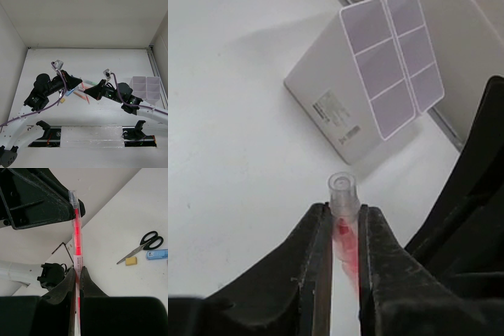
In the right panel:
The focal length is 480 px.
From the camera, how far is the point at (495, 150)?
The distance from the camera to the point at (495, 150) is 20.9 cm.
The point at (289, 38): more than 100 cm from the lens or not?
No.
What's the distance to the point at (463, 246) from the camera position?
From the viewpoint of this photo, the point at (463, 246) is 19.4 cm away.
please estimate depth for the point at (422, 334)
The range from the camera to the point at (422, 334) is 3.2 cm.
